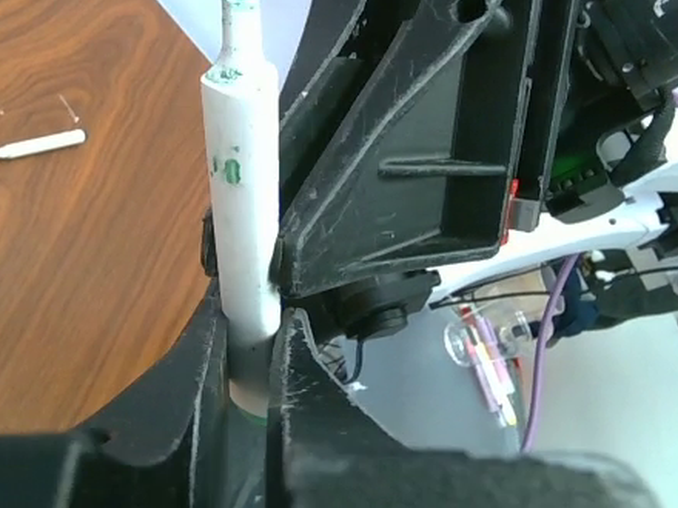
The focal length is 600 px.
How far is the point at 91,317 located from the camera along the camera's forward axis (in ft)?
1.26

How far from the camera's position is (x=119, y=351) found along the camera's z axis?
394mm

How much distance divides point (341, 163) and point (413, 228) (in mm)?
39

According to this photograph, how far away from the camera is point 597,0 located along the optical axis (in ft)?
0.72

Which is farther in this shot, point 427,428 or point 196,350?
point 427,428

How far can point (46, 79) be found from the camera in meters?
0.43

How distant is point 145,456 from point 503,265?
447 millimetres

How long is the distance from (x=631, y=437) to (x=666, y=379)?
0.30 metres

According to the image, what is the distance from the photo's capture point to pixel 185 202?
1.688ft

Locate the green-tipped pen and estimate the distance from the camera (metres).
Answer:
[242,150], 0.094 metres

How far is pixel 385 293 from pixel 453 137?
0.30 m

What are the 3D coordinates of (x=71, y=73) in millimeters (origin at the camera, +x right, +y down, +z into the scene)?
(-213, -144, 454)

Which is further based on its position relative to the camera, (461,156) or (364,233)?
(461,156)

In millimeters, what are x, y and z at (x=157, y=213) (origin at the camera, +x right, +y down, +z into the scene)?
(-148, -33, 479)

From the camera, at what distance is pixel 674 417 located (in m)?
2.54

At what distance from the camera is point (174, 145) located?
0.53 m

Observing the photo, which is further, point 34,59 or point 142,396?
point 34,59

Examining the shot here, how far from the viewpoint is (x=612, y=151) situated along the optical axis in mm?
292
